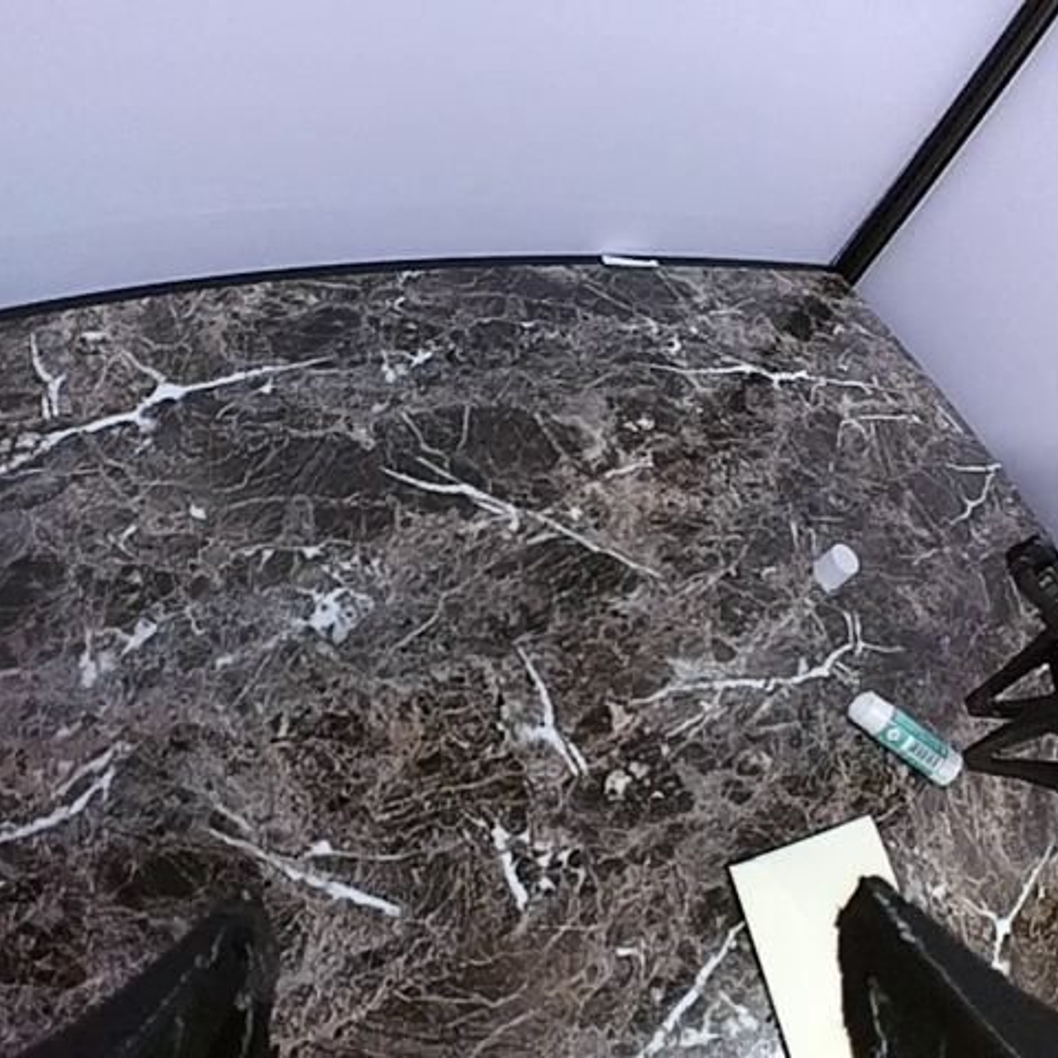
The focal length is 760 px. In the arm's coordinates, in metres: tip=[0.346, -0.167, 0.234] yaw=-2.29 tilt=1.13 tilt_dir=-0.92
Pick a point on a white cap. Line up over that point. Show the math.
White cap: pixel (838, 563)
Going straight down, the gripper lands at: (348, 995)
Gap right in the image: about 0.283 m
Gap up in the image: about 0.263 m
Image right, in the arm's axes = (cos(yaw), sin(yaw)) = (cos(-2.29), sin(-2.29)) = (-0.659, -0.752)
Image up, in the arm's axes = (-sin(yaw), cos(yaw)) = (0.752, -0.659)
Move = gap right * image right + gap up * image up = 0.283 * (-0.659, -0.752) + 0.263 * (0.752, -0.659) = (0.011, -0.386) m
New position = tip + move = (0.346, -0.167) + (0.011, -0.386) = (0.357, -0.553) m
Distance to move = sqrt(0.011^2 + (-0.386)^2) = 0.386 m
Lined up to begin with (within 0.02 m)? 0.386 >= 0.02, so no
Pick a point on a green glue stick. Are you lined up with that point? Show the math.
Green glue stick: pixel (873, 715)
Going straight down, the gripper lands at: (348, 995)
Gap right in the image: about 0.287 m
Gap up in the image: about 0.155 m
Image right, in the arm's axes = (cos(yaw), sin(yaw)) = (cos(-2.29), sin(-2.29)) = (-0.659, -0.752)
Image up, in the arm's axes = (-sin(yaw), cos(yaw)) = (0.752, -0.659)
Move = gap right * image right + gap up * image up = 0.287 * (-0.659, -0.752) + 0.155 * (0.752, -0.659) = (-0.073, -0.318) m
New position = tip + move = (0.346, -0.167) + (-0.073, -0.318) = (0.273, -0.485) m
Distance to move = sqrt((-0.073)^2 + (-0.318)^2) = 0.326 m
Lined up (within 0.02 m)? 0.326 >= 0.02, so no
